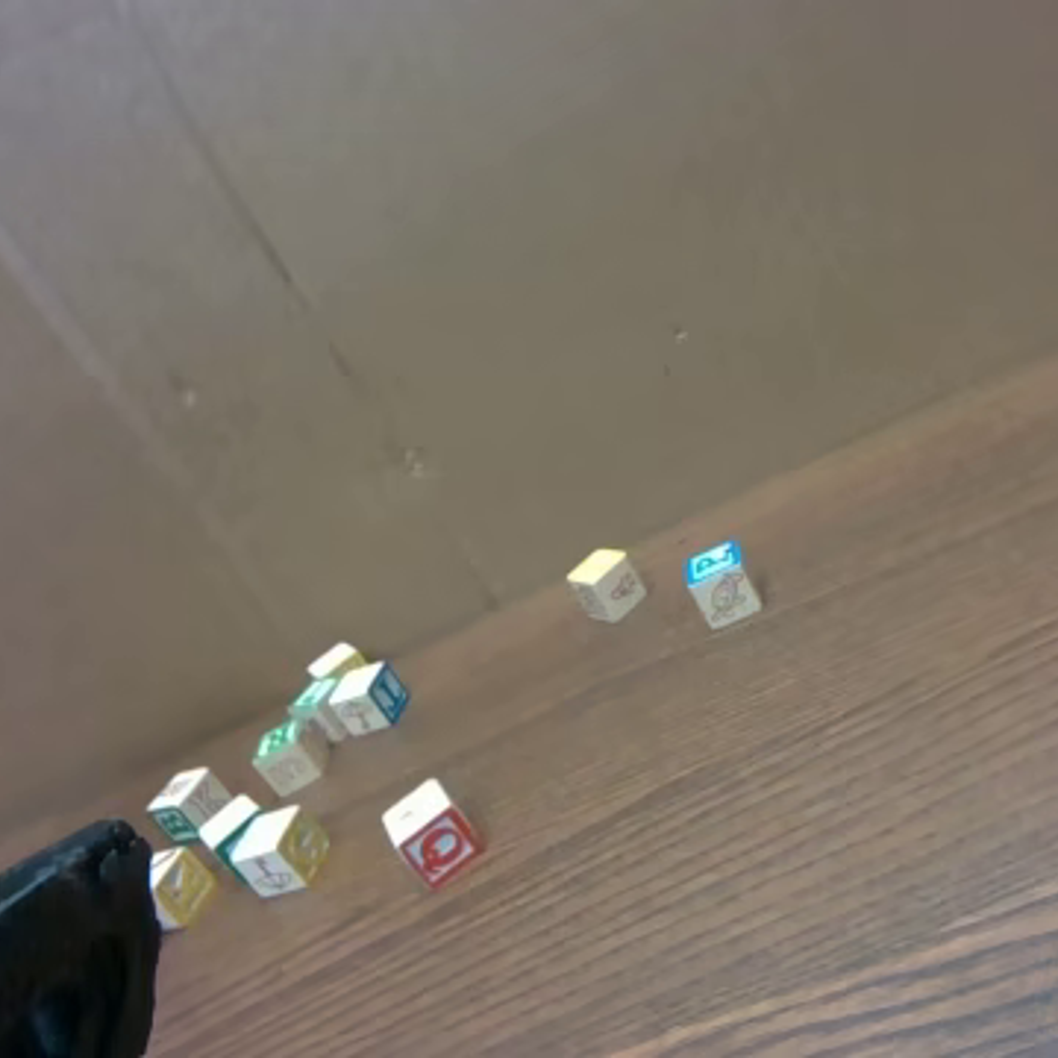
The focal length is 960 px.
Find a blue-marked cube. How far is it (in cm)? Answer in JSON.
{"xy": [368, 695], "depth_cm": 57.0}
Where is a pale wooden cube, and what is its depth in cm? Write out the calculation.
Pixel: (283, 847)
Endpoints: (252, 822), (310, 881)
Size in pixels = √((310 - 252)² + (881 - 822)²) = 83 px
True size ≈ 4.2 cm
Depth = focal length · true size / size in pixels = 960 · 4.2 / 83 = 48.6 cm
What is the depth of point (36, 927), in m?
0.075
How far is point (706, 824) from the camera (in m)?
0.381
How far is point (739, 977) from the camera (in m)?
0.310
